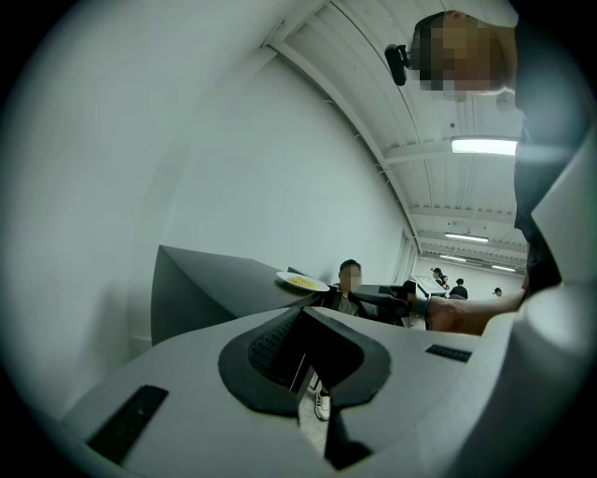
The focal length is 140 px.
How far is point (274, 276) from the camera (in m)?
0.40
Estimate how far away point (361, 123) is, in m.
1.31
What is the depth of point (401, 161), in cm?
160.0
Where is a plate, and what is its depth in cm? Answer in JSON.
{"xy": [320, 288], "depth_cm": 38.0}
